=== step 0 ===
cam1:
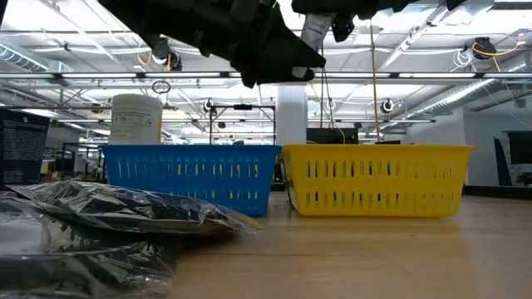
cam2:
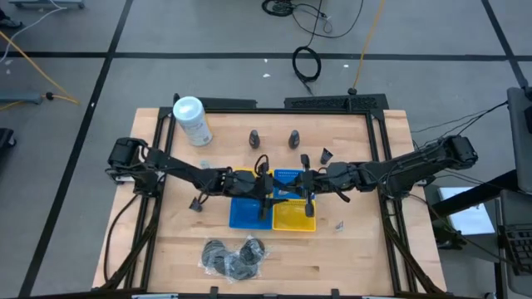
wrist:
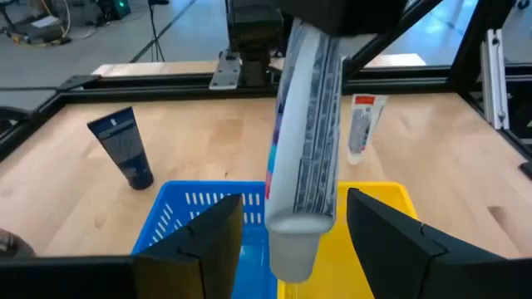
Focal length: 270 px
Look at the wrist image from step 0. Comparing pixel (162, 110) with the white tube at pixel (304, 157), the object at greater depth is pixel (162, 110).
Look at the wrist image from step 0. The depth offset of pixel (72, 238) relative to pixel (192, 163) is -3.1 inches.
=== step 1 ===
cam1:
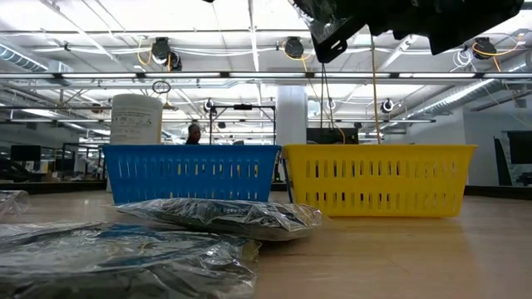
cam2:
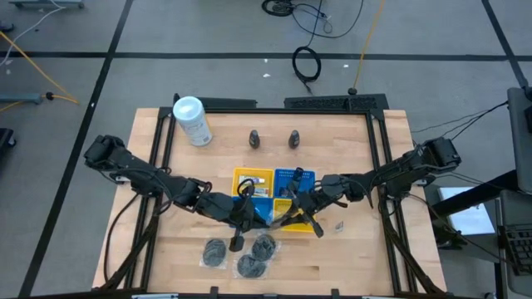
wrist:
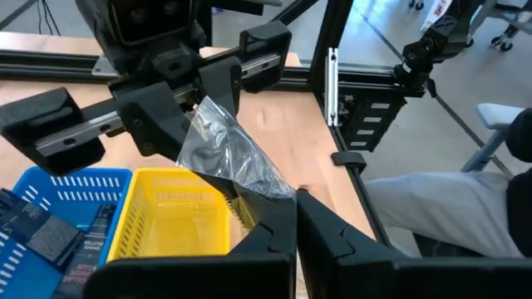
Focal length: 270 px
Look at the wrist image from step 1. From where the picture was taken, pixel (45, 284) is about 10.8 inches away.
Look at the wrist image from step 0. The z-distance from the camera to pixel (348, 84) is 18.7 inches.
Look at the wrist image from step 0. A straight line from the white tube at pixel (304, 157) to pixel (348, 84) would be 17.6 inches long.
